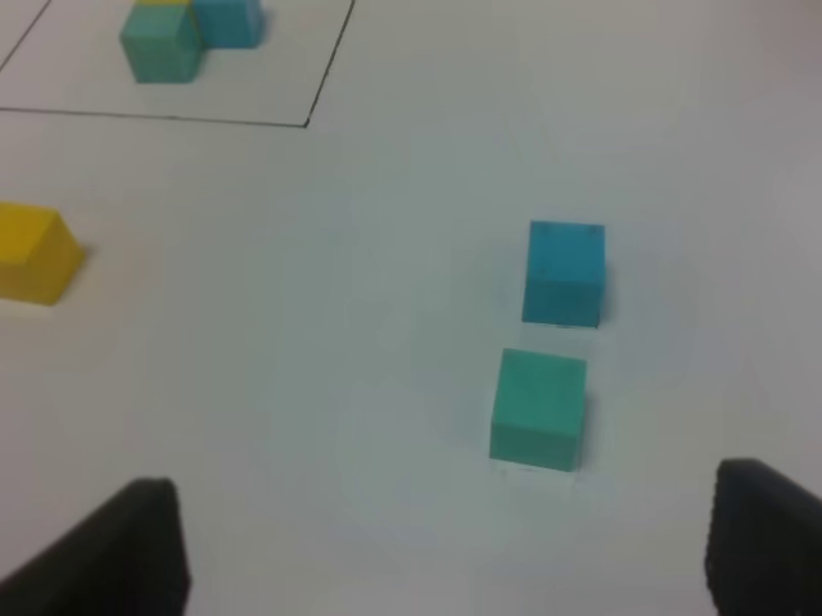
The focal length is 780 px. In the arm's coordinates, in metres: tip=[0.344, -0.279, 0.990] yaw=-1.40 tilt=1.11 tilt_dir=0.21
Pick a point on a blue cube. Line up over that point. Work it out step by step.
Blue cube: at (564, 272)
Where the gripper would land: below the picture
Gap right in the picture ≈ 0.068 m
Gap up in the picture ≈ 0.220 m
Picture right, in the arm's axes = (cos(yaw), sin(yaw)) = (cos(-1.40), sin(-1.40)) = (0.170, -0.985)
Picture up, in the arm's axes = (-sin(yaw), cos(yaw)) = (0.985, 0.170)
Move = gap right * picture right + gap up * picture up = 0.068 * (0.170, -0.985) + 0.220 * (0.985, 0.170) = (0.228, -0.030) m
New position = tip + move = (0.344, -0.279) + (0.228, -0.030) = (0.572, -0.309) m
Distance to move = sqrt(0.228^2 + (-0.030)^2) = 0.230 m
Already lined up (within 0.02 m)? 0.230 >= 0.02, so no
